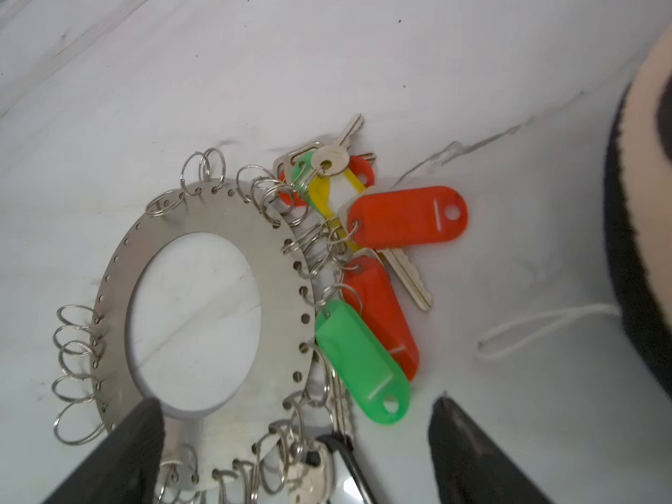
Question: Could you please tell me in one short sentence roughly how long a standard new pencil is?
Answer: A standard new pencil is about 19 centimetres long.

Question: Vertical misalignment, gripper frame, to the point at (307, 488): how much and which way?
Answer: 7.4 cm down in the wrist view.

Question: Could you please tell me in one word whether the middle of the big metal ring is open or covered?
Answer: Open

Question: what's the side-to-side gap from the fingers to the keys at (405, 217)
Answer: 4.8 cm right to line up with the keys at (405, 217).

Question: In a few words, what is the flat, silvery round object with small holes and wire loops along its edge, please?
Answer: A large key ring

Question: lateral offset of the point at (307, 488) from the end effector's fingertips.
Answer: 0.7 cm right, approximately.

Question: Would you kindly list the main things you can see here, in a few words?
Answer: Metal key ring, keys, coloured tags, white cord

